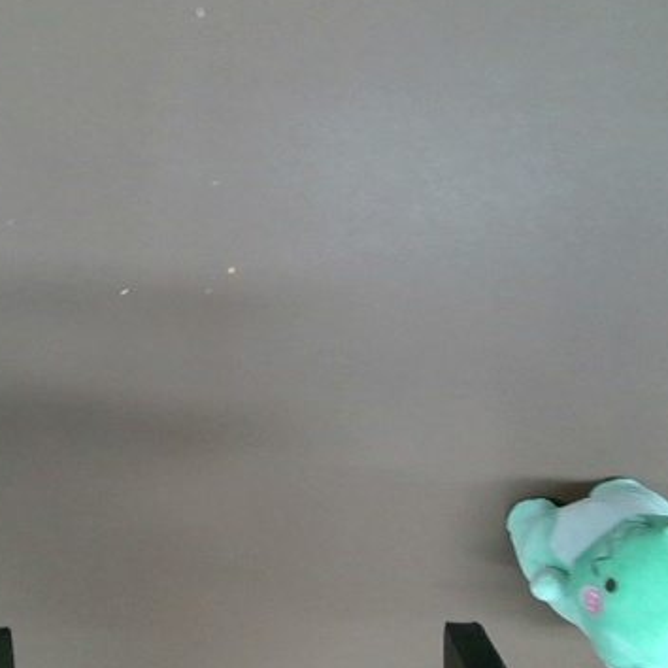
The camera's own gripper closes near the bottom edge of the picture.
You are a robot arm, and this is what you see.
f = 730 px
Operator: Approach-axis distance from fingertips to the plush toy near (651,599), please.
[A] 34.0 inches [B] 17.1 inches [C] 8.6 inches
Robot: C
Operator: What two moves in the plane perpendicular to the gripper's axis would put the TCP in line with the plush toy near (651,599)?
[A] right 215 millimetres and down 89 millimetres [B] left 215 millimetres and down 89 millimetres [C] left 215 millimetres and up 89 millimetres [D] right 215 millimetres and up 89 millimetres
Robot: A
